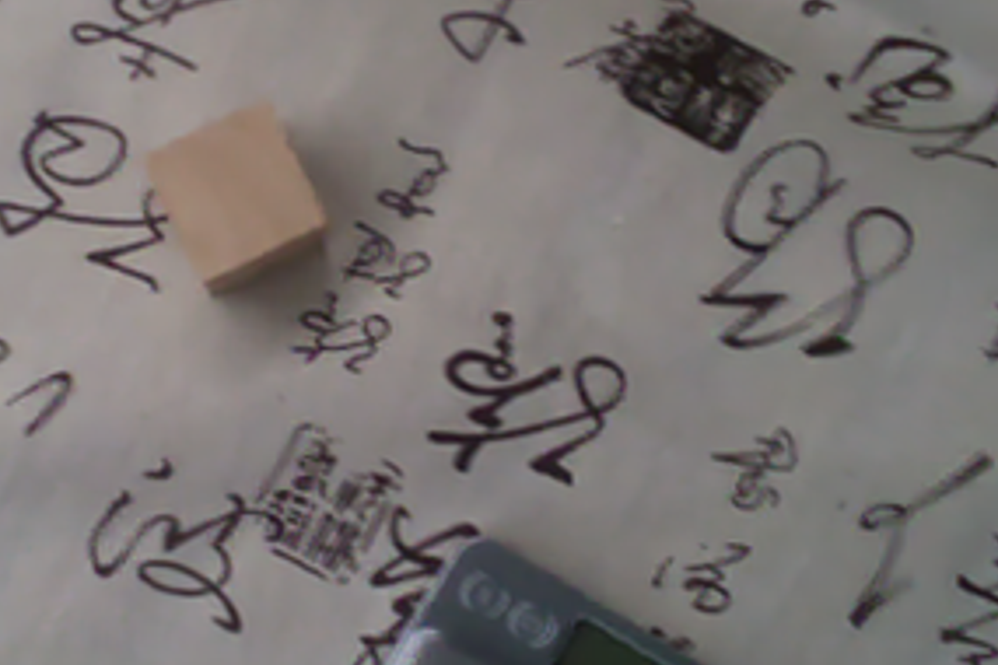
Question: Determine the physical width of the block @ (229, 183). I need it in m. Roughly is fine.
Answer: 0.03 m

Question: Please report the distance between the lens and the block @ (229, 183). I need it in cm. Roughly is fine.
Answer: 33 cm

